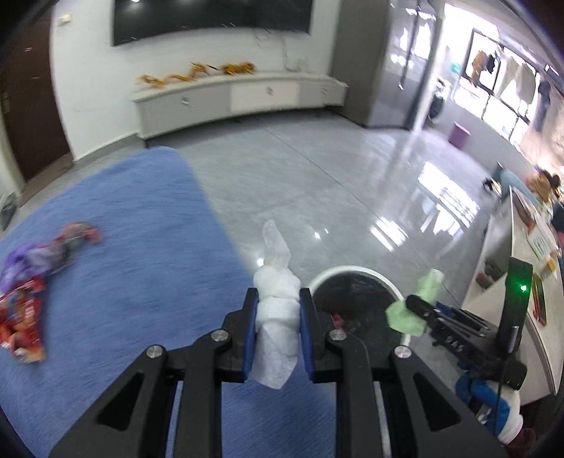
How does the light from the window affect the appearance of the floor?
The light produces bright, glossy reflections on the grey floor near the window.

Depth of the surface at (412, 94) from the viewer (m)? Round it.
about 1.68 meters

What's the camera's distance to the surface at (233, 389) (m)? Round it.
about 0.13 meters

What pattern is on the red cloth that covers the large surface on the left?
The covering on the large surface on the left is blue rather than red, with a faint mottled pattern.

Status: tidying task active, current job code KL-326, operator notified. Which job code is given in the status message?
KL-326

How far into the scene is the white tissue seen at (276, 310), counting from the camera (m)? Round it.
about 0.10 meters

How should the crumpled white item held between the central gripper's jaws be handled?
It should be held with light, steady pressure, as it appears soft and could tear if pulled sharply.

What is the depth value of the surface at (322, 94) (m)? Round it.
about 1.56 meters

